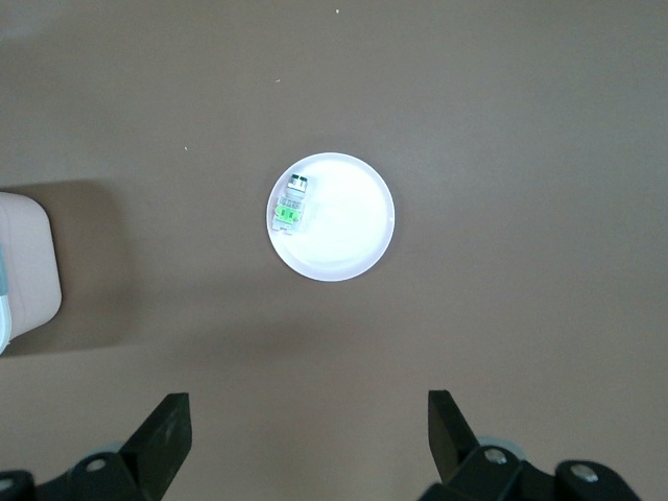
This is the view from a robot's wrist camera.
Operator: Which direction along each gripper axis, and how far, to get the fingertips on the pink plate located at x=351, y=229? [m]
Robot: Right: 0.036 meters, up: 0.044 meters, forward: 0.435 meters
